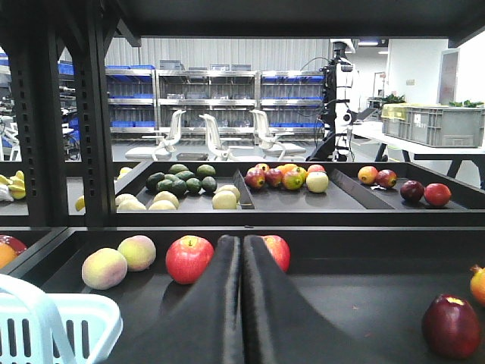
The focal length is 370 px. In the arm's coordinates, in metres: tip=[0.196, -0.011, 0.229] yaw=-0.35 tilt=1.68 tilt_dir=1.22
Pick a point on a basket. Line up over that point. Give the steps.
Basket: at (98, 323)
Going straight down, the gripper lands: below the image
Offset right in the image ~ -0.143 m
Offset up in the image ~ 0.245 m
Image right, in the arm's axes = (cos(yaw), sin(yaw)) = (cos(-0.35), sin(-0.35)) = (0.939, -0.343)
Image up, in the arm's axes = (-sin(yaw), cos(yaw)) = (0.343, 0.939)
Move = offset right * image right + offset up * image up = -0.143 * (0.939, -0.343) + 0.245 * (0.343, 0.939) = (-0.050, 0.279) m
Target = tip + move = (0.196, -0.011) + (-0.050, 0.279) = (0.146, 0.268) m
Distance to move = sqrt((-0.050)**2 + 0.279**2) = 0.283 m
Lined up before moving (within 0.02 m)? 0.283 >= 0.02, so no
